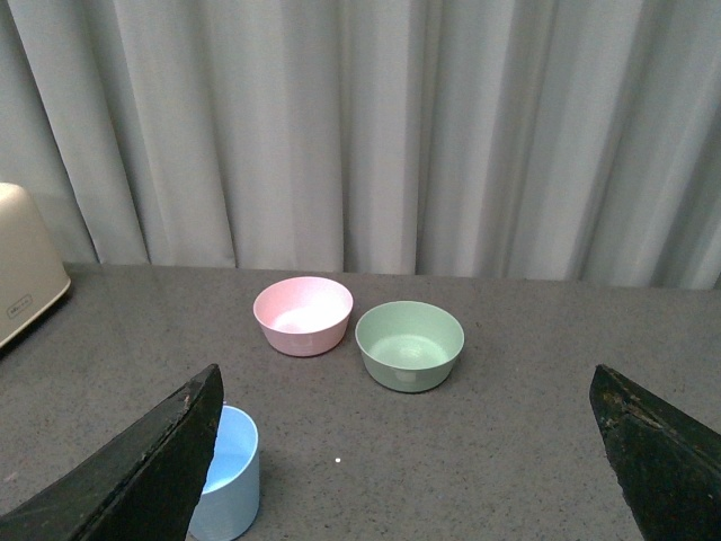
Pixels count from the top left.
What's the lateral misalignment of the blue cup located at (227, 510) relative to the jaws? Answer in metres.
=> 0.103m left
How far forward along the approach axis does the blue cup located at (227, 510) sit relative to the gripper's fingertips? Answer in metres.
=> approximately 0.113m
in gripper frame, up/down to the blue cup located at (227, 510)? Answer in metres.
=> 0.231m down
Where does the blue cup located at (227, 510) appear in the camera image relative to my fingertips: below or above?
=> below
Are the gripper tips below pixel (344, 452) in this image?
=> no
